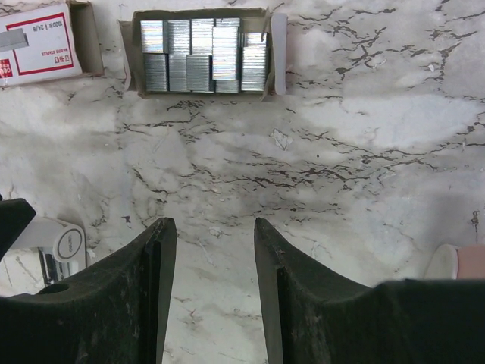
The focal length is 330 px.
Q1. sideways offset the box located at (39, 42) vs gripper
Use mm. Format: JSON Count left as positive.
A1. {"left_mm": 96}

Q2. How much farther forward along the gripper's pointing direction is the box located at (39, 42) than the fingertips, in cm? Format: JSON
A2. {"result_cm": 9.2}

